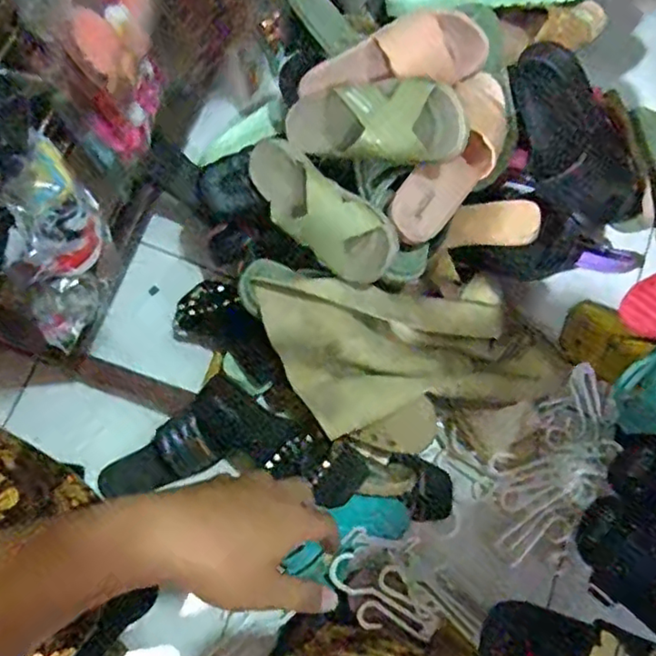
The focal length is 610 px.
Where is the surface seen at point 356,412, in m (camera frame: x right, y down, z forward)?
(0.034, 0.098, 0.720)

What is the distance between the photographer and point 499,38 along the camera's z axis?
0.74 m

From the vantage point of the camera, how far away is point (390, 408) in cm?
73.7

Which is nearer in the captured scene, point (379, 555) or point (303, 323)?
point (303, 323)

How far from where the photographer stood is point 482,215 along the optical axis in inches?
30.22

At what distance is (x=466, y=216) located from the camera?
77.1 cm

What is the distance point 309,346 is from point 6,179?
0.36 meters

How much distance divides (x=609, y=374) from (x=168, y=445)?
2.023 feet

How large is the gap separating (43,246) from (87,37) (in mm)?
188

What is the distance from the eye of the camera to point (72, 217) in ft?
1.84

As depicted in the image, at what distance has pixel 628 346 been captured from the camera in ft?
2.85

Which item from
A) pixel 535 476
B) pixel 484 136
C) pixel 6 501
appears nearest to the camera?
pixel 6 501

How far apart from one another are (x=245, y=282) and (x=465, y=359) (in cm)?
29.4

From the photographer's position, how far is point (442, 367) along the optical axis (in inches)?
30.28

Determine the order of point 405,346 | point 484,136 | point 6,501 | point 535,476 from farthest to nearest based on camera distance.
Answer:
1. point 535,476
2. point 405,346
3. point 484,136
4. point 6,501

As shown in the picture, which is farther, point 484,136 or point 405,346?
point 405,346

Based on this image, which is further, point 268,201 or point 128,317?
point 128,317

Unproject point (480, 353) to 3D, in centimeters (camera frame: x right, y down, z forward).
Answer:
(19.5, 3.3, 78.8)

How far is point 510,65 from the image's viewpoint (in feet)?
2.41

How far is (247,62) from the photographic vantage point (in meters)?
0.84

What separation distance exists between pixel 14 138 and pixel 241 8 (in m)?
0.44

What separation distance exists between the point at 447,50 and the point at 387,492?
52.7 centimetres

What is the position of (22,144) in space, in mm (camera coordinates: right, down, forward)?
(-228, -137, 459)
